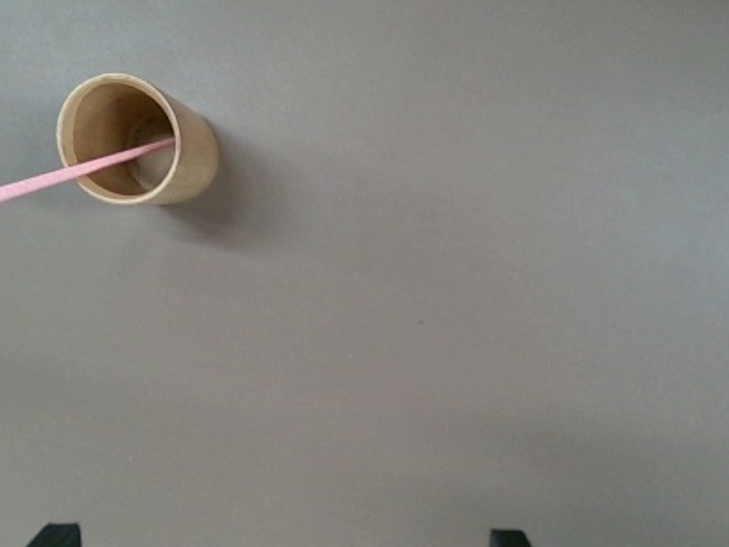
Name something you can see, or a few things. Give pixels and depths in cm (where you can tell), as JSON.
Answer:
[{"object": "pink chopstick", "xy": [56, 180], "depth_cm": 42.2}, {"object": "tan-orange cup", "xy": [128, 138]}]

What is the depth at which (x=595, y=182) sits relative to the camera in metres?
0.575

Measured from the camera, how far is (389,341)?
1.908ft

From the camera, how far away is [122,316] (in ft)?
1.884

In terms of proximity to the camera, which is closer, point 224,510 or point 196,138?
point 196,138

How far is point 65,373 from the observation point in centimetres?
57.7

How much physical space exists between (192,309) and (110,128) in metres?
0.160

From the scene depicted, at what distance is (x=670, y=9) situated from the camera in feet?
1.852

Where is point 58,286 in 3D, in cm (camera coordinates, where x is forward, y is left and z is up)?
(57.1, 25.7, -1.1)

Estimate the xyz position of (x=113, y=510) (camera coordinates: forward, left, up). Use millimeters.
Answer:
(588, 219, -206)

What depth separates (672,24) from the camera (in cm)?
56.5

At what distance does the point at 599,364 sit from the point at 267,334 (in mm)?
280

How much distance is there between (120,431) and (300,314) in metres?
0.185

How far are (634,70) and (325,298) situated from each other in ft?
1.019

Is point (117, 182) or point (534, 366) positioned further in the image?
point (534, 366)

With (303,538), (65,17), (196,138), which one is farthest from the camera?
(303,538)

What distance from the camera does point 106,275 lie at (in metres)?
0.571

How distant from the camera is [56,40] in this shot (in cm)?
55.4
